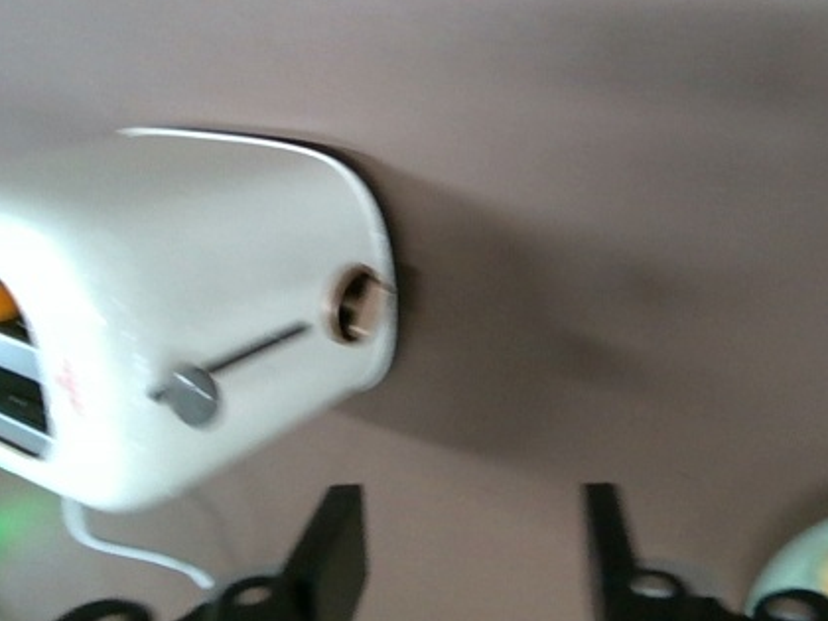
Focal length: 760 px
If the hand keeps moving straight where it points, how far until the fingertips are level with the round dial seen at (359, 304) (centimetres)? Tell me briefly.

About 20.9 cm.

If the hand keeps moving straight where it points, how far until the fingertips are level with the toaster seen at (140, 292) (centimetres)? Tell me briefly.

About 12.6 cm.

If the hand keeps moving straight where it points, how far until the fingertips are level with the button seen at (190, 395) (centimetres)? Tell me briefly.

About 11.8 cm.

